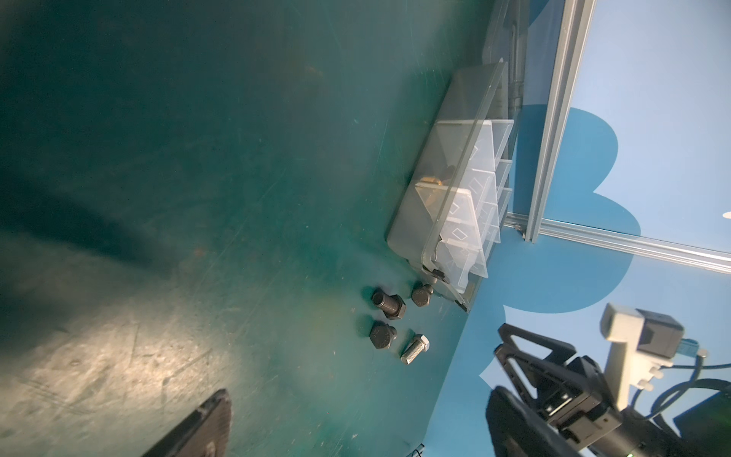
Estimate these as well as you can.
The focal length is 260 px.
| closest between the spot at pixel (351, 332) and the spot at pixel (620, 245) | spot at pixel (351, 332) |
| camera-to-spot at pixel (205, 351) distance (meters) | 0.133 |
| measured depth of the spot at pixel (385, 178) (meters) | 0.218 |
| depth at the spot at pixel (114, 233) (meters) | 0.092 |
